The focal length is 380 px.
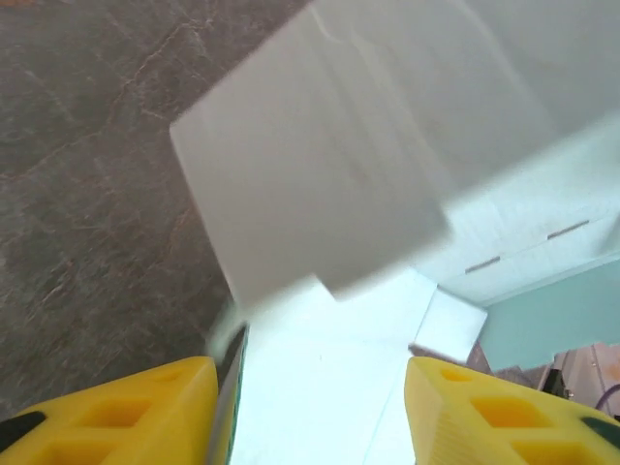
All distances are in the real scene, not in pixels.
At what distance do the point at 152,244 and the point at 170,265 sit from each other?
1.2 cm

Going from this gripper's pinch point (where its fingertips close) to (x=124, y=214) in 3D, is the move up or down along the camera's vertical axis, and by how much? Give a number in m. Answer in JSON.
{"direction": "up", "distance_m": 0.043}

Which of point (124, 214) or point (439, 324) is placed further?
point (439, 324)

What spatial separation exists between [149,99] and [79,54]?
0.031 m

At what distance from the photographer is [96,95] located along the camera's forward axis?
15.8cm

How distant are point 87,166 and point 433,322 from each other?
0.202m

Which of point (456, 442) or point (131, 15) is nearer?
point (456, 442)

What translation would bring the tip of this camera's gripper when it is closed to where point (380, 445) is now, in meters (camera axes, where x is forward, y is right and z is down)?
(0.134, 0.044, 0.093)

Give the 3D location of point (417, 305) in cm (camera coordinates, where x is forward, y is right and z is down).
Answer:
(21.7, 6.4, 4.1)

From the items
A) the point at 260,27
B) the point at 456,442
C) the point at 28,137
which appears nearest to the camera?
the point at 456,442

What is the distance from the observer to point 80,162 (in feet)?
0.495

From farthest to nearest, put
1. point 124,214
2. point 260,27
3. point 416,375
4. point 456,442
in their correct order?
point 260,27 → point 124,214 → point 416,375 → point 456,442

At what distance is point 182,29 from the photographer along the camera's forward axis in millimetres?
189

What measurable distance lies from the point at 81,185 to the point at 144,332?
0.065 m

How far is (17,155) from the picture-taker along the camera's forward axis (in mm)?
137

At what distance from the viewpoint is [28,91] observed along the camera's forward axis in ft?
0.464

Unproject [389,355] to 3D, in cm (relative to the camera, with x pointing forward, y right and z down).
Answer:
(21.1, 4.7, 6.7)

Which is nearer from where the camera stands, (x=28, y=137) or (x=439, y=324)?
(x=28, y=137)

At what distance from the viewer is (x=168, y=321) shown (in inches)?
6.59

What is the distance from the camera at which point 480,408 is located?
0.070 m

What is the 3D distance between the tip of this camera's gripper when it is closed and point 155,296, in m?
0.098

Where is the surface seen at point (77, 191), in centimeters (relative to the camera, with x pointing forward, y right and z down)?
(14.9, -9.0, -1.7)

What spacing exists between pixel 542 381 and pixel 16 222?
1.937 feet

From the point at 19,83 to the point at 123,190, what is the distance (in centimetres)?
5.1

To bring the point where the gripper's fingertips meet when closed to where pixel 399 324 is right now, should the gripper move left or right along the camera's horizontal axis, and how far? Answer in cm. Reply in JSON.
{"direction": "right", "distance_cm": 5.1}

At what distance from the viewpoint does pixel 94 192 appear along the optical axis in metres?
0.153

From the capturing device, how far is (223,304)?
18.7 cm
